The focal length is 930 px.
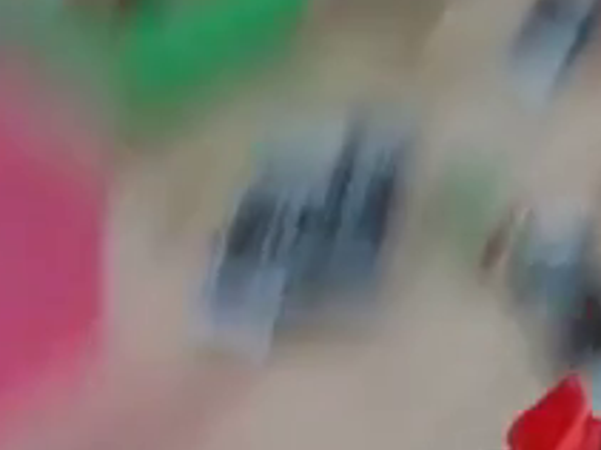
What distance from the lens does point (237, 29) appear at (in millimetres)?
400

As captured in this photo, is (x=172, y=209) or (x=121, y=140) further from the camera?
(x=121, y=140)

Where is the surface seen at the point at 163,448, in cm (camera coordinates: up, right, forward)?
(-7.1, -4.2, 29.5)

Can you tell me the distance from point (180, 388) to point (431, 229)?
0.367 ft

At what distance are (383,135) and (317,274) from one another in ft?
0.292

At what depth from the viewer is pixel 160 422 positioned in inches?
11.89

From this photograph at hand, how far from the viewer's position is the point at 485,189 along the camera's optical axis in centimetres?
36.7

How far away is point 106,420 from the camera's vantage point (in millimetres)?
304

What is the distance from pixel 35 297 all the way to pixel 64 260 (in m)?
0.024

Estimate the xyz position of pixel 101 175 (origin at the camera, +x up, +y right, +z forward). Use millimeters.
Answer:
(18, -75, 381)

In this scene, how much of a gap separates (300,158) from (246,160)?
0.070ft

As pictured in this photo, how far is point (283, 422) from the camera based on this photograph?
299 mm

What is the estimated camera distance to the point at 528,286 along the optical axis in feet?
1.070

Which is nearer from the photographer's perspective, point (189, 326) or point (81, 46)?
point (189, 326)

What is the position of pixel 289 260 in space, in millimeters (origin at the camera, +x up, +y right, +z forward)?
(-13, -3, 334)

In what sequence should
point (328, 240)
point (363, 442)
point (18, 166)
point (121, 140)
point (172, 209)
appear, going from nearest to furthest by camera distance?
point (363, 442) < point (18, 166) < point (328, 240) < point (172, 209) < point (121, 140)

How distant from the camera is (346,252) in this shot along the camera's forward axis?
333mm

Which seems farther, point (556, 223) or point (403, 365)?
point (556, 223)

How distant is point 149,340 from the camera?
32.5 centimetres

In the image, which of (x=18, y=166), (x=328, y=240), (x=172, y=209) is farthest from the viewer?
(x=172, y=209)

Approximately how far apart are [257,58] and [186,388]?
0.170 metres

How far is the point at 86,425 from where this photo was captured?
303mm

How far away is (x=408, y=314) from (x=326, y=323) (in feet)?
0.096
